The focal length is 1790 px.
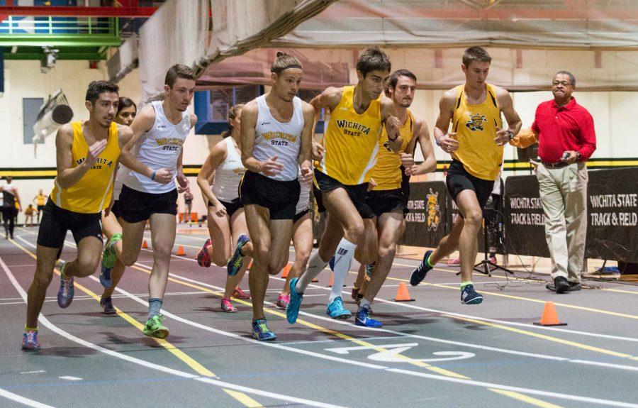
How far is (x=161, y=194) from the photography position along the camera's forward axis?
46.0 feet

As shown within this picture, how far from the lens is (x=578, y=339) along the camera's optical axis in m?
13.1

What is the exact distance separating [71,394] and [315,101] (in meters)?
5.23

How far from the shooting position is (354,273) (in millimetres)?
26187

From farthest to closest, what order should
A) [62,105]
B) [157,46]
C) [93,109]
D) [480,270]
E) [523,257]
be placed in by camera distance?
[62,105], [157,46], [523,257], [480,270], [93,109]

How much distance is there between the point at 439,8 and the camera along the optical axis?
102 ft

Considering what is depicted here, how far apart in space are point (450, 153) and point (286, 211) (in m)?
2.56

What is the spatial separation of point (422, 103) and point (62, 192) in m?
60.3

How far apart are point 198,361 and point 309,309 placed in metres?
5.78

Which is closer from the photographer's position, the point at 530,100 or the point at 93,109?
the point at 93,109

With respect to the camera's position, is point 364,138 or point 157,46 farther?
point 157,46

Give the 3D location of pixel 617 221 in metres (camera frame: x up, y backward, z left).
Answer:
(-0.22, -22.00, -3.67)

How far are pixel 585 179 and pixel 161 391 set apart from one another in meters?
11.4

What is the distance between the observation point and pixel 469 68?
15594 millimetres

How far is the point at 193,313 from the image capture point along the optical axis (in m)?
17.2

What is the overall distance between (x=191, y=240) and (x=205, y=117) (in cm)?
2540

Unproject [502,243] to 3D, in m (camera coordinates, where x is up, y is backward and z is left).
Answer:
(-0.58, -26.25, -2.69)

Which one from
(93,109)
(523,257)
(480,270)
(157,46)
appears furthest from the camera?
(157,46)

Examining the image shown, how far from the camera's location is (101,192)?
13250 mm

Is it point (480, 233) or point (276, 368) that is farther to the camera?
point (480, 233)

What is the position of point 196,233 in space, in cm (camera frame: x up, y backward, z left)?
(-98, -5894, 403)

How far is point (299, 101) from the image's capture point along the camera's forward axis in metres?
13.7

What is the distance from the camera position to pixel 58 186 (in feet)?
42.4
